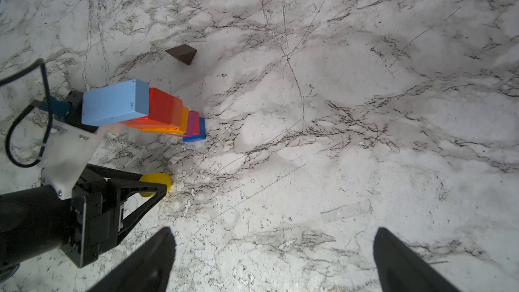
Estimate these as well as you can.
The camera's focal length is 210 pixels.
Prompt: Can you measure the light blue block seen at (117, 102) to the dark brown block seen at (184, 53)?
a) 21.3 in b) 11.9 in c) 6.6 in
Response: c

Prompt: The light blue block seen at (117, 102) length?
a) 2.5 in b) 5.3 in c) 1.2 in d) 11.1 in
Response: a

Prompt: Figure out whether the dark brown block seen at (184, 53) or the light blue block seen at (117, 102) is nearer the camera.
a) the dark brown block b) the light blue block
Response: b

